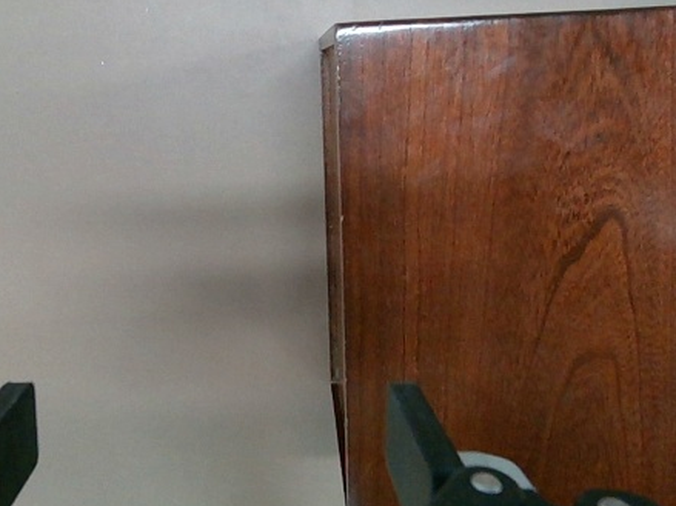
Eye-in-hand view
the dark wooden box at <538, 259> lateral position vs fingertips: right: 18 cm
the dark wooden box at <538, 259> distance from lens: 35 cm
